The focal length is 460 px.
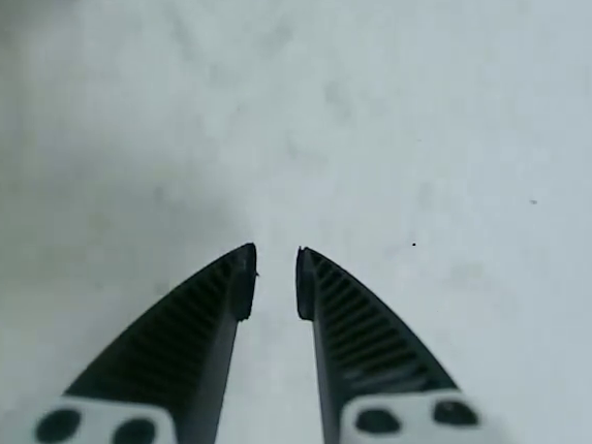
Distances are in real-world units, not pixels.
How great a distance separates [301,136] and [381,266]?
0.194ft

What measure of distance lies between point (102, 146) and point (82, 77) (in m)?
0.026

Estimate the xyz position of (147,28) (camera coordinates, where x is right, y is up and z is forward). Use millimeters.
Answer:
(-55, 72, 172)

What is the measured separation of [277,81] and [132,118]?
0.182ft

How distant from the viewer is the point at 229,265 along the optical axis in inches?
4.90

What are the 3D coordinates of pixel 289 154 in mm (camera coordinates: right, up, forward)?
(-2, 26, 177)

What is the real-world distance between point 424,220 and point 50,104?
5.71 inches

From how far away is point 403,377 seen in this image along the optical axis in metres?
0.089

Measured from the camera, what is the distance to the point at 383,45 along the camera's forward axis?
184 mm

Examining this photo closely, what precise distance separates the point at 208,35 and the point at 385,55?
7.0cm

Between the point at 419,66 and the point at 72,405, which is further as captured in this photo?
the point at 419,66

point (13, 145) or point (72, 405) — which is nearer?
point (72, 405)

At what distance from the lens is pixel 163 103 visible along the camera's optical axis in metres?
0.172

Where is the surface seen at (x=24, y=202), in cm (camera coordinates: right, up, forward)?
(-9.5, 0.7, 16.3)

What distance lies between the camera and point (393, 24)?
0.607 feet

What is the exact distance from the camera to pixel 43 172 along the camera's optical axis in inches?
6.48

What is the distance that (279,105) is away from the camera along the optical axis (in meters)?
0.178

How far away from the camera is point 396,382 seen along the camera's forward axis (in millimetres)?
88

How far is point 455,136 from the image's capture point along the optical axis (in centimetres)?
18.7

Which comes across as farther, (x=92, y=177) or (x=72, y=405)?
(x=92, y=177)

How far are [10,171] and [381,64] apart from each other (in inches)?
5.61
